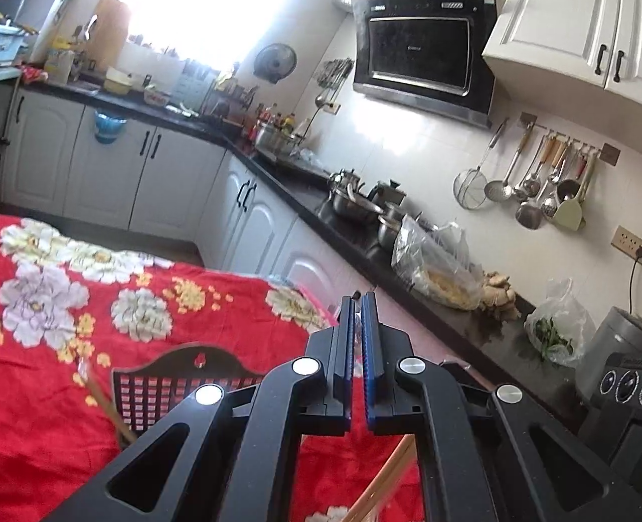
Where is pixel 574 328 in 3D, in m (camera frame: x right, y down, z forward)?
(0.638, 0.192, 0.582)

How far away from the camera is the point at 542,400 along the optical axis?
15.24 inches

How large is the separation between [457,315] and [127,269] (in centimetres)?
66.8

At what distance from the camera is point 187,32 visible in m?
1.48

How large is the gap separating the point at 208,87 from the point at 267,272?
144.2cm

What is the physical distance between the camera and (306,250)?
0.93m

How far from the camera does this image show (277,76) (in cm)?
188.8

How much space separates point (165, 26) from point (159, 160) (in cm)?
99.2

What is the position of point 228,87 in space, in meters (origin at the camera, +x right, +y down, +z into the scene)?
(-0.636, -1.111, 1.734)

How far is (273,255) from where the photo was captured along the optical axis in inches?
42.15

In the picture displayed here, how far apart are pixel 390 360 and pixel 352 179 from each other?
3.787 ft

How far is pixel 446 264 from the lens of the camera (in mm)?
672

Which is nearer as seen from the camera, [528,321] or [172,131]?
[528,321]

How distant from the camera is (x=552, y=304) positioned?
2.074 feet

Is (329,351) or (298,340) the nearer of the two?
(329,351)

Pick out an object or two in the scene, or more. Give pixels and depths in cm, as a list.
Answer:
- basket (192, 378): 26.9 cm

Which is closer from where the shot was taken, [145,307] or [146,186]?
[145,307]

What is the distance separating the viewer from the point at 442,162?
119.7 cm
